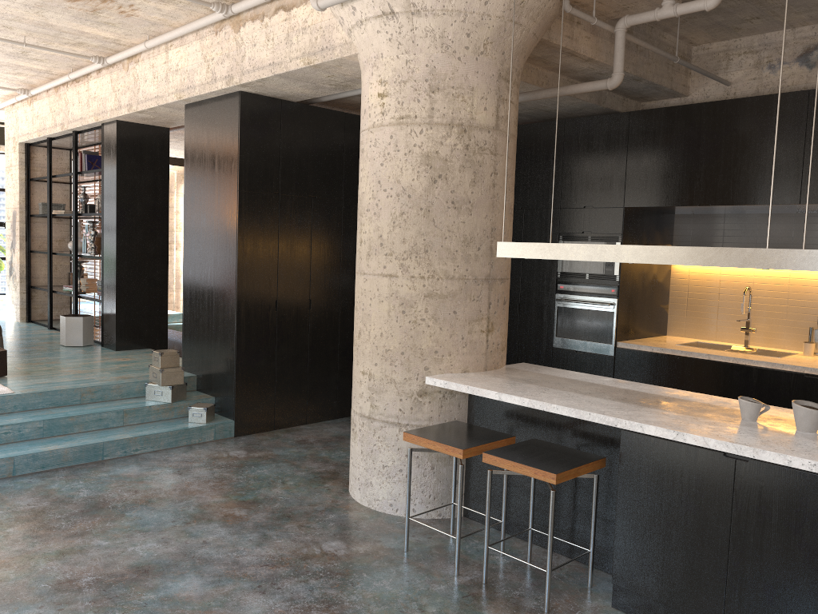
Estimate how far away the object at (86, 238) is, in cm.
970.0
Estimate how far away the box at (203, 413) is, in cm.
623.8
